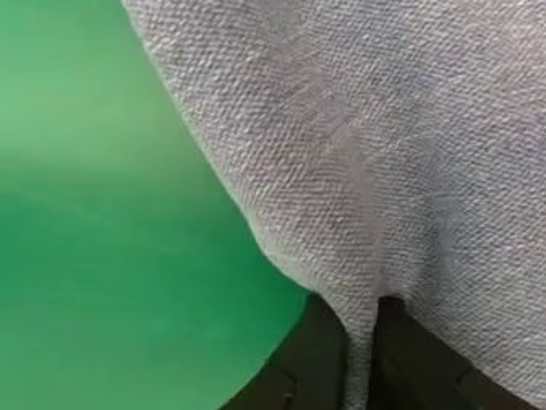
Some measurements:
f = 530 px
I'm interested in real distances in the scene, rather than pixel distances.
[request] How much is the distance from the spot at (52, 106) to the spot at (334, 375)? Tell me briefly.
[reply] They're about 8.4 cm apart.
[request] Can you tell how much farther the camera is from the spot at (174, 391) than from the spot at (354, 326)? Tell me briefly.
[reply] That's about 2.8 cm.
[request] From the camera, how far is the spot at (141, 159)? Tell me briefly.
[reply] The spot at (141, 159) sits about 11.4 cm away.
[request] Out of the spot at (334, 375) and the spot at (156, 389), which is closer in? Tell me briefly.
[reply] The spot at (334, 375), it seems.
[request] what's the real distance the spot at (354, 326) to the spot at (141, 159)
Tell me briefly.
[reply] 5.8 cm
